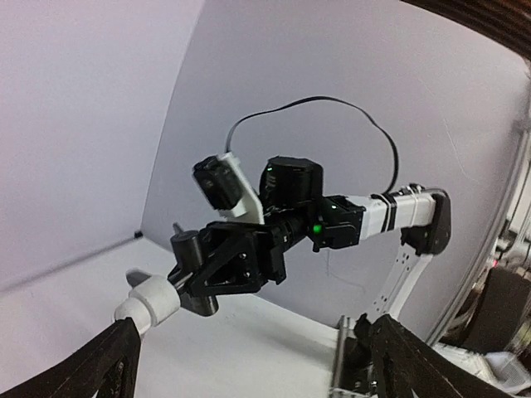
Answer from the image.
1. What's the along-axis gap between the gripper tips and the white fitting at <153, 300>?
85 mm
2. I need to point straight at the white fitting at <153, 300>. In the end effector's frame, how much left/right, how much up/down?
left 84 mm and down 77 mm
